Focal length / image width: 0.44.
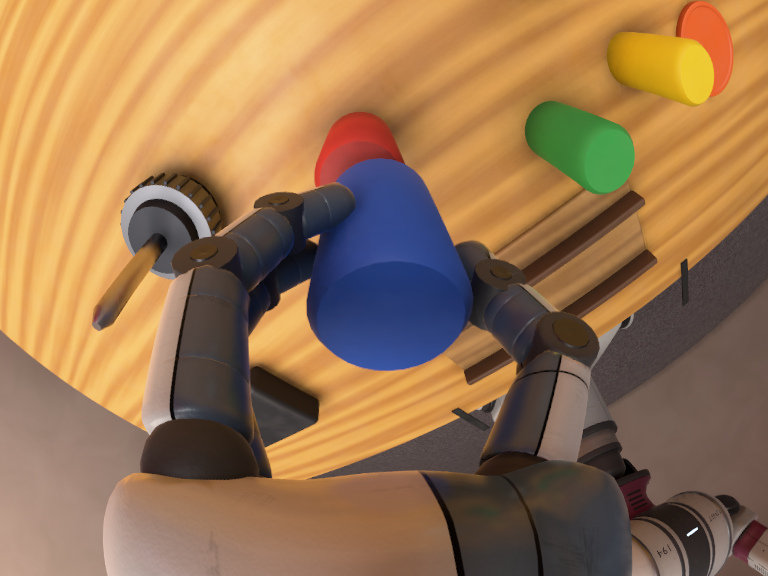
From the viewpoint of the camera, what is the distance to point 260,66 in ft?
0.696

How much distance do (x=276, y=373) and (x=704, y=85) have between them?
22.23 inches

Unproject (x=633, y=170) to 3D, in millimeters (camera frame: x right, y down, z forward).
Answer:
(270, -127, 280)

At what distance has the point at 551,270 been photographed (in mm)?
317

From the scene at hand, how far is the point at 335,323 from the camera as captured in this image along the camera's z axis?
0.348 ft

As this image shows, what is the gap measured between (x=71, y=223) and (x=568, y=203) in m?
0.549

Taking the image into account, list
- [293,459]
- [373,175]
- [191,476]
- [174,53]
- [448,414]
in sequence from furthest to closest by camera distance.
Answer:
[293,459] → [448,414] → [174,53] → [373,175] → [191,476]

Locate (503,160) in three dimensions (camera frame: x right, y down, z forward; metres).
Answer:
(0.108, -0.115, 0.276)

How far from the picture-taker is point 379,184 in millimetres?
131

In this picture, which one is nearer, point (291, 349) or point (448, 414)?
point (291, 349)

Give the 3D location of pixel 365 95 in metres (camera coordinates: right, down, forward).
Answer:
(-0.015, -0.152, 0.236)

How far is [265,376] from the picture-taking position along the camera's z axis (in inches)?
16.39

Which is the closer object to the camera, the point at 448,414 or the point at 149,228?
the point at 149,228

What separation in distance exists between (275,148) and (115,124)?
16.6cm

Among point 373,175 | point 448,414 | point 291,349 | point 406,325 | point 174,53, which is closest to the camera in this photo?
point 406,325

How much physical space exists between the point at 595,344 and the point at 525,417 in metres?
0.038

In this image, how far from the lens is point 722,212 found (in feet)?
1.025

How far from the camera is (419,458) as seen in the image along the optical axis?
2364 millimetres

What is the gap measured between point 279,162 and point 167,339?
24.8 cm

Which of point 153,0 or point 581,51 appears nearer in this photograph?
point 153,0

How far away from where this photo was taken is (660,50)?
0.481 feet

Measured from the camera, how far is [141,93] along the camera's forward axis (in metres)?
0.205

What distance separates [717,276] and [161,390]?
2.615 m
